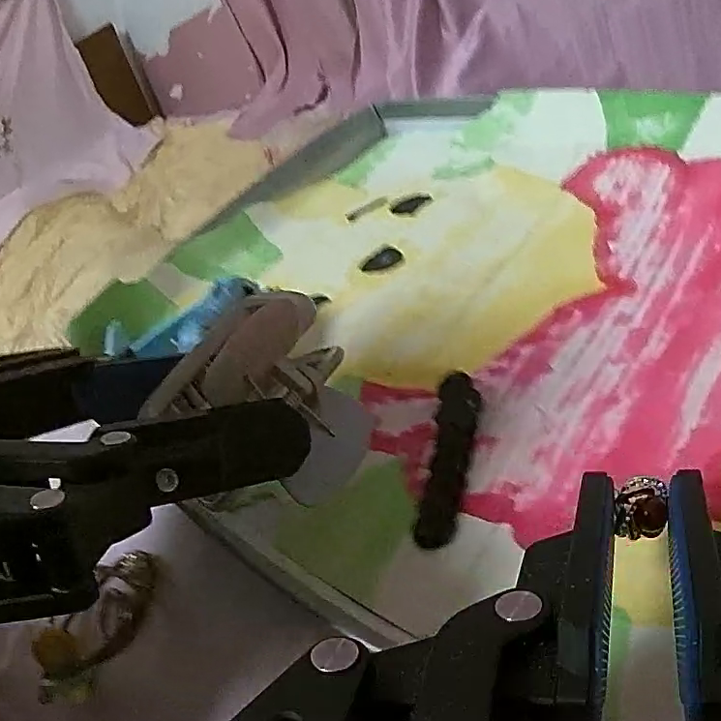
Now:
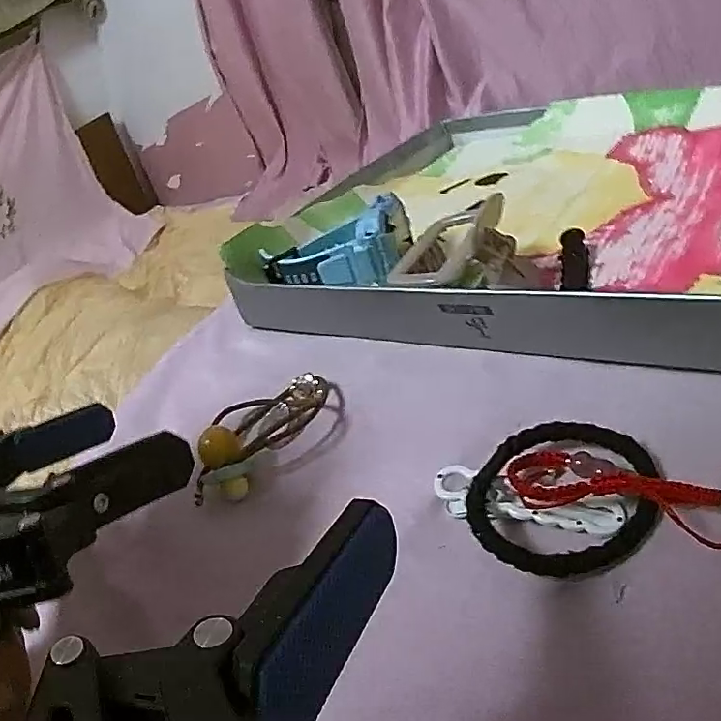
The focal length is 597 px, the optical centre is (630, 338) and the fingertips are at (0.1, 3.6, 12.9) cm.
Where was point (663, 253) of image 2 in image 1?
[586, 434]
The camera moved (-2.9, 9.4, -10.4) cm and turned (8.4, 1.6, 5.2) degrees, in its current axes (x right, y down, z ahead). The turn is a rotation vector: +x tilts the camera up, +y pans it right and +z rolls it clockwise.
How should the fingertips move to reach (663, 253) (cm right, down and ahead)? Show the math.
In image 1: (586, 434)
Lens distortion: small
Corrected for the turn = (586, 434) rotated by (-8.4, -1.6, -5.2) degrees = (581, 531)
Disparity in y = 531 - 253 = 278 px
Pixels from centre = 531 - 338 = 193 px
Depth = (focal length · move down - pixels from centre · move ahead) / disparity = (597 · 9.4 - 193 · (-10.4)) / 278 = (5611.8 - (-2007.2)) / 278 = 7619 / 278 = 27.4 cm
Right of the camera = (x - centre x) · depth / focal length = (663 - 630) · 27.4 / 597 = 1.5 cm
Down from the camera = (y - centre y) · depth / focal length = (253 - 338) · 27.4 / 597 = -3.9 cm
From the fingertips = (right, down, depth) - fingertips = (1.5, -3.9, 27.4) - (0.1, 3.6, 12.9) = (1.4, -7.5, 14.5) cm
If I closed now, would that point be between the fingertips? no
